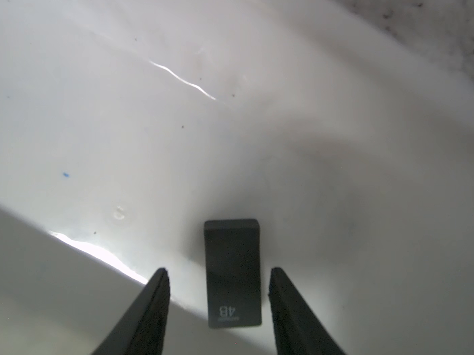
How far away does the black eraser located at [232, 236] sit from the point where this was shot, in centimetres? It's 9.9 centimetres away.
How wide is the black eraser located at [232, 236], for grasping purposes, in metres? 0.024 metres
